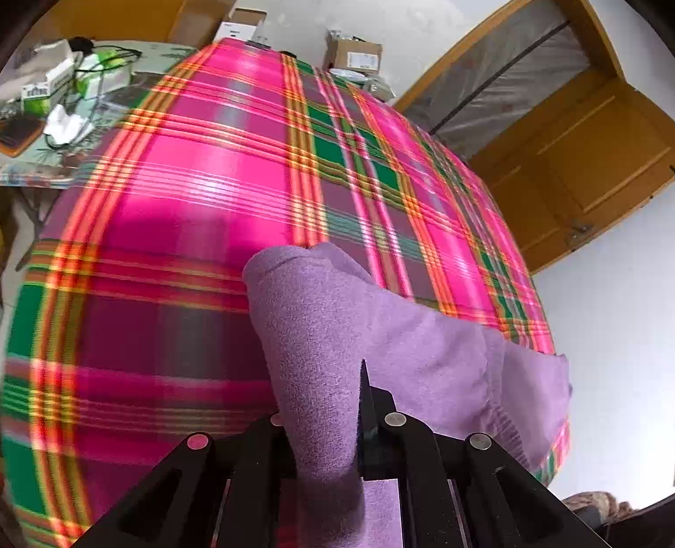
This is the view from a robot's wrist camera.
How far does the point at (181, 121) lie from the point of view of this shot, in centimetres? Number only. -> 16.7
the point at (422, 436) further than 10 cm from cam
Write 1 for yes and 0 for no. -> 0
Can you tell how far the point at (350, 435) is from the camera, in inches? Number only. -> 3.0
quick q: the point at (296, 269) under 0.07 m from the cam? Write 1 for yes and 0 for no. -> 0
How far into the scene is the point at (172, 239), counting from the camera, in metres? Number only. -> 0.127
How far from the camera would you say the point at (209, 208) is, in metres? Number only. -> 0.149
